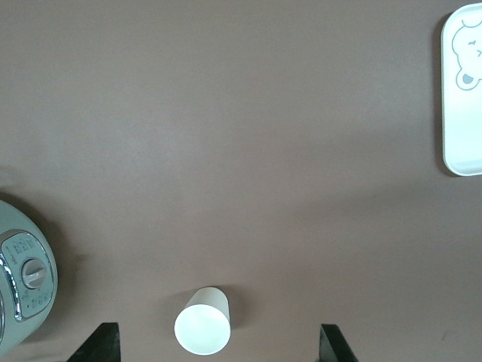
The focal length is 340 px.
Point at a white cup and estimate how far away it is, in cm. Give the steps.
Location: (202, 326)
Edges: (175, 320), (229, 320)
Size in the image = 229 − 175 = 54 px
Real size ≈ 7.3 cm
Depth = focal length × real size ÷ size in the image = 340 × 7.3 ÷ 54 = 46.0 cm
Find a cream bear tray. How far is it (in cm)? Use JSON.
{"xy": [480, 32], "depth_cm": 44.5}
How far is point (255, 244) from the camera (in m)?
0.522
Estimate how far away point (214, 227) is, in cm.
51.9
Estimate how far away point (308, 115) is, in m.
0.479
